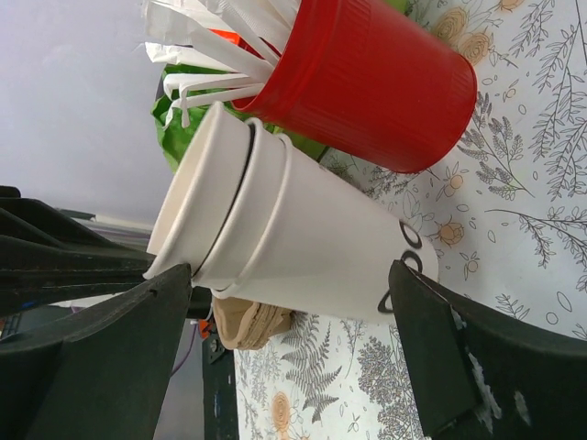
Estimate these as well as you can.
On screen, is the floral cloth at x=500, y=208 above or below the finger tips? Above.
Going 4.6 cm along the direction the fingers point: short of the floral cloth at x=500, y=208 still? Yes.
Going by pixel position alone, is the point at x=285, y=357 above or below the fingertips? Below.
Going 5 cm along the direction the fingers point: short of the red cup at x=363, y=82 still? Yes.
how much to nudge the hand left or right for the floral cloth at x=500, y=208 Right: 135 mm.
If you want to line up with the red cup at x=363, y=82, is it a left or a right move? Right.
